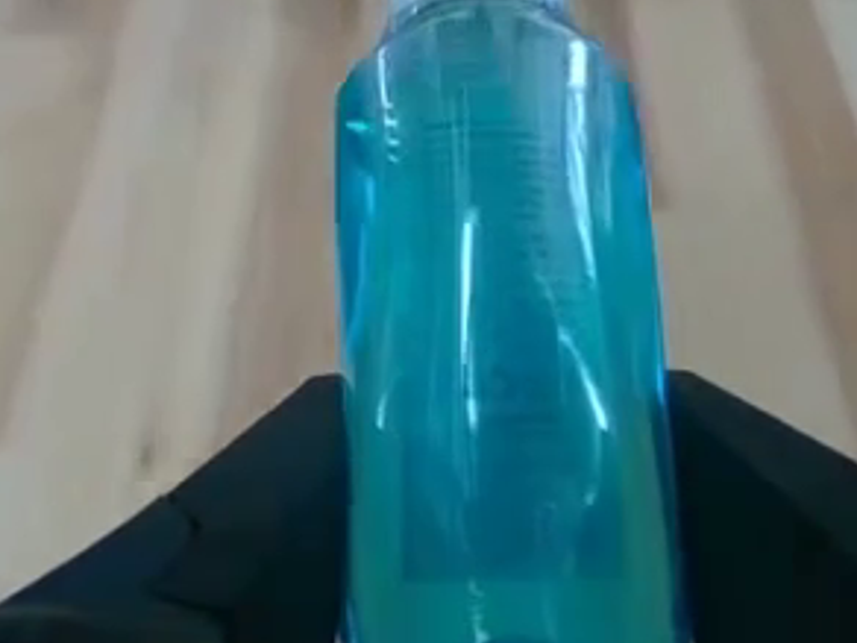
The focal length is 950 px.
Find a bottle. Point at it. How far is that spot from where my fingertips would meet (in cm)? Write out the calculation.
Where the fingertips would meet: pixel (511, 410), depth: about 11.0 cm
Bottle: pixel (503, 344), depth: about 9.2 cm
Forward = object depth - fingertip depth = 9.2 - 11.0 = -1.8 cm
Right of the fingertips: about -0.2 cm
Down from the fingertips: about -0.9 cm
Distance = sqrt(forward^2 + right^2 + down^2) = sqrt((-1.8)^2 + (-0.2)^2 + (-0.9)^2) = 2.0 cm
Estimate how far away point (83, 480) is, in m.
0.318
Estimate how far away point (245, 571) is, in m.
0.064
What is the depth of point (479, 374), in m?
0.091
